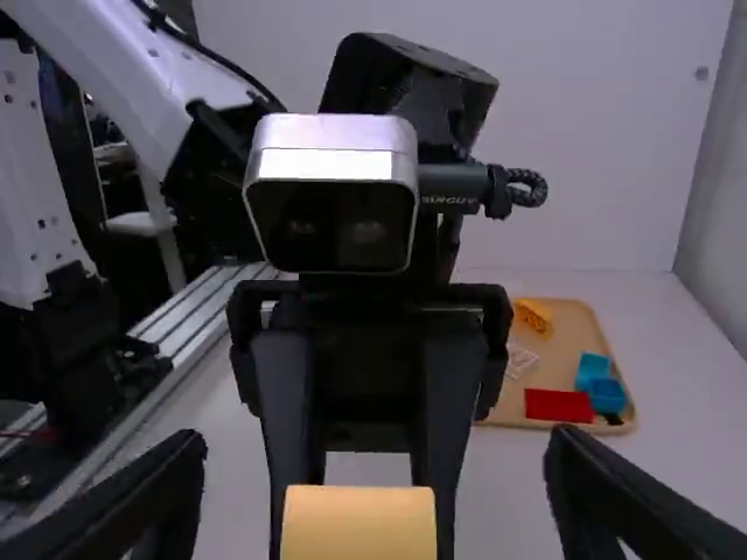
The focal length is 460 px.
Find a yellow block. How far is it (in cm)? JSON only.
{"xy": [360, 526], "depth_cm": 9.2}
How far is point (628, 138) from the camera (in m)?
0.69
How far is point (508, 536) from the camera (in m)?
0.37
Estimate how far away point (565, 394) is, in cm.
47.6
